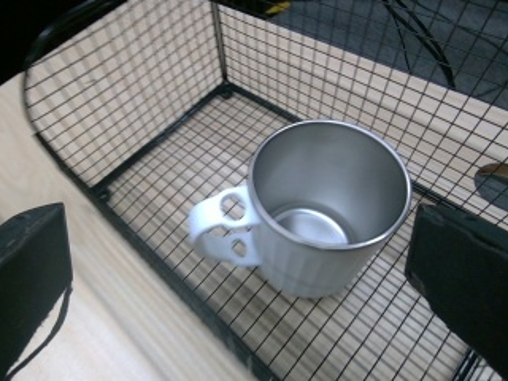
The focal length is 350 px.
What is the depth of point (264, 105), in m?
0.374
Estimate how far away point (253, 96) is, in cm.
38.0
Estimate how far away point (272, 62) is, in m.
0.412
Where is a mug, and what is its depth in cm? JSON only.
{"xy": [324, 197], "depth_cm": 27.4}
